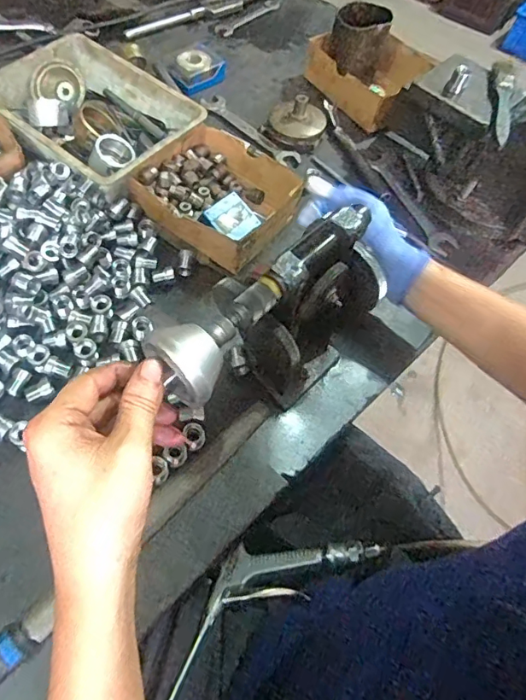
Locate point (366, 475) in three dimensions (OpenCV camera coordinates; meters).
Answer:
(0.107, 0.133, 0.581)

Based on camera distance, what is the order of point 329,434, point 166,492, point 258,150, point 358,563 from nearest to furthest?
point 166,492 < point 329,434 < point 358,563 < point 258,150

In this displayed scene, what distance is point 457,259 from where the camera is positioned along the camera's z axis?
598 mm

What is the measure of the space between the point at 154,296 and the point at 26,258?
13.2 cm

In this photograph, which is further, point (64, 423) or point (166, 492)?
point (166, 492)

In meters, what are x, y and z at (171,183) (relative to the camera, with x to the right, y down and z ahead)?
(-0.111, -0.197, 0.549)

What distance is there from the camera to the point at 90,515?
0.770ft

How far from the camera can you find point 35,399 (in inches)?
16.67

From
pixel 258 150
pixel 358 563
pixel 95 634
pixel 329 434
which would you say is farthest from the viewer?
pixel 258 150

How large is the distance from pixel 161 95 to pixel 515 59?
201.2 centimetres

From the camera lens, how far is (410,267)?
0.472 metres

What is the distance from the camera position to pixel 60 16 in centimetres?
75.4

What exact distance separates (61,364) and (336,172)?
1.379 ft

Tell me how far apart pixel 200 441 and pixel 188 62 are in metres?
0.556

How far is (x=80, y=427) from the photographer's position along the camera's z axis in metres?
0.252

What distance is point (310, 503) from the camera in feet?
1.795

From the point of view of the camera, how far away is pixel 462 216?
61.5 centimetres

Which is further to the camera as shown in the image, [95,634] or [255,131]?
[255,131]

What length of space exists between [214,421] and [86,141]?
1.158ft

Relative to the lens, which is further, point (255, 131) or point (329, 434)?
point (255, 131)

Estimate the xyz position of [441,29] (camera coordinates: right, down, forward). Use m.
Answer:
(0.745, -1.387, 2.086)

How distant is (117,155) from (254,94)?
0.273 m

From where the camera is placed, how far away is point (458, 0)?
6.938ft
